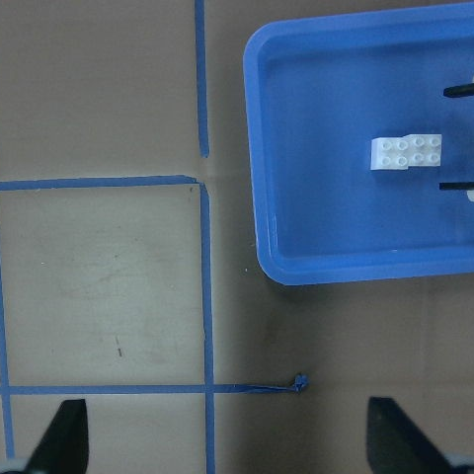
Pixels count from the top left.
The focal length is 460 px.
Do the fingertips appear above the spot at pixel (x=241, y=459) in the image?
Yes.
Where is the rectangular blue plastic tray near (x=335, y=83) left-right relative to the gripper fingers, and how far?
It comes to 13.3 cm to the right.
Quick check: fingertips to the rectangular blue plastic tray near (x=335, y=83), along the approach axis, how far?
About 34.6 cm, forward only.
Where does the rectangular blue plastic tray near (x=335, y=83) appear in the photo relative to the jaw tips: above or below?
The rectangular blue plastic tray near (x=335, y=83) appears above the jaw tips in the photo.
